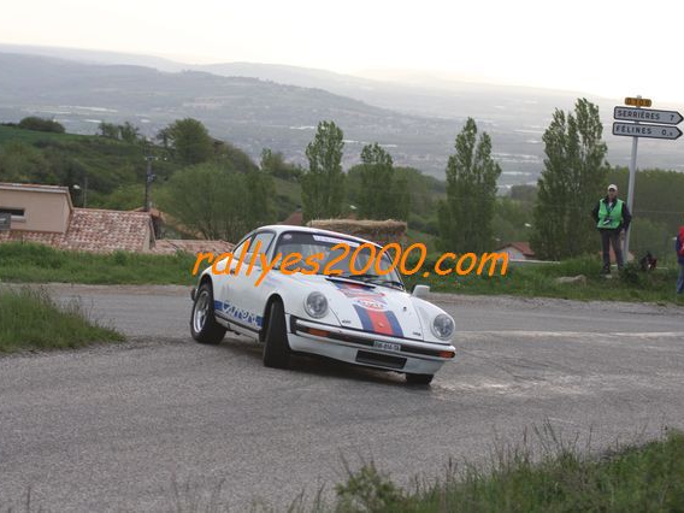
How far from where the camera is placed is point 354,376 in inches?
476

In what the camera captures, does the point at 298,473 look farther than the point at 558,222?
No

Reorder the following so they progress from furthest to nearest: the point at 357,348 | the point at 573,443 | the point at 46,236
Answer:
the point at 46,236
the point at 357,348
the point at 573,443

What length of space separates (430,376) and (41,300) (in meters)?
4.32

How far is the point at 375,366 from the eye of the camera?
11.5 meters

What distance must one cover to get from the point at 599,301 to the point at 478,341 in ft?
27.7

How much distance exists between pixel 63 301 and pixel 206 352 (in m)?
3.46

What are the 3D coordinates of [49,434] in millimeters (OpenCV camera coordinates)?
(-1931, 1174, 8120)

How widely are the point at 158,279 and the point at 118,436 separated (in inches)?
580

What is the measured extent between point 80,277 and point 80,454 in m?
15.1

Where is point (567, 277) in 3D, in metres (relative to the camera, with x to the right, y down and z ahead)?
(4.78, 0.45, 25.93)

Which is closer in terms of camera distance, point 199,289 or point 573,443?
point 573,443

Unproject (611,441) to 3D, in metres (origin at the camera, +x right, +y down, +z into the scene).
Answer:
(2.05, 1.40, 9.31)

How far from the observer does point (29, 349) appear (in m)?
12.0

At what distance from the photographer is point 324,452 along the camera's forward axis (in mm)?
8165

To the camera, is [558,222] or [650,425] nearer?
[650,425]

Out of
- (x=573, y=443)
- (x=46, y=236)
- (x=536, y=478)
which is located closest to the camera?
(x=536, y=478)

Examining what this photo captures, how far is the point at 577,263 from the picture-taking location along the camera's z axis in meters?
27.0

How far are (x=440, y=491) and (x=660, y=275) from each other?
20.7 meters

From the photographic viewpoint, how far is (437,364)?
38.4 feet

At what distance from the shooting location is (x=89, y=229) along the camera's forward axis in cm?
6204

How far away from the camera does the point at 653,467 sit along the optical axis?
23.0 ft

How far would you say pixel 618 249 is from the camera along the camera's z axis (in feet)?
83.6
